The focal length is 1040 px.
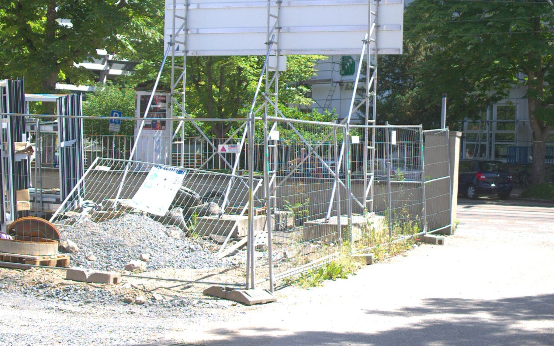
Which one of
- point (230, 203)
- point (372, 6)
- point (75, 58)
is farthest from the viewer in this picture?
point (75, 58)

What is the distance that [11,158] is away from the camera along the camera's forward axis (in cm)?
1515

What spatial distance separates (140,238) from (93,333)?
17.5 ft

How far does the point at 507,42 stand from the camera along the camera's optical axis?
3575 centimetres

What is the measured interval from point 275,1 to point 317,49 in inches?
51.2

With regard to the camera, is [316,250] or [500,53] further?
[500,53]

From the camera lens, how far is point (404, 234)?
57.3 feet

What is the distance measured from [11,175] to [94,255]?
234 cm

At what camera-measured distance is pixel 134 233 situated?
47.6 ft

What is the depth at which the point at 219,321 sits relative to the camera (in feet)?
32.9

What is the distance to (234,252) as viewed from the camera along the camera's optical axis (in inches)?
630

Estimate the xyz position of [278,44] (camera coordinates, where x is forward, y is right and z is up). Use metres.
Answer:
(19.92, 0.02, 2.45)

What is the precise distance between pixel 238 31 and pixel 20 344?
12.8 metres

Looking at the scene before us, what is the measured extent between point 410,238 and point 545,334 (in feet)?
24.1

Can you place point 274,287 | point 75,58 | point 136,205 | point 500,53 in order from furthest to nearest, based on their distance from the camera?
point 500,53, point 75,58, point 136,205, point 274,287

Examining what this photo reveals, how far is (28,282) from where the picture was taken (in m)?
11.8

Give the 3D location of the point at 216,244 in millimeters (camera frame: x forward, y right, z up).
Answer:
(17433, -1018, -1197)

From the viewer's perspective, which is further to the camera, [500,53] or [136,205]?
[500,53]

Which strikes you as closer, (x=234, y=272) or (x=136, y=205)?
(x=234, y=272)

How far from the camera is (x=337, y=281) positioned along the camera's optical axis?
12866mm

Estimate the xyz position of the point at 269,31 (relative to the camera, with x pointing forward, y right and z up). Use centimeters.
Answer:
(2058, -15, 277)

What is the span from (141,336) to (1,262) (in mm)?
3799

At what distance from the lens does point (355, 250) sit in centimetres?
1417
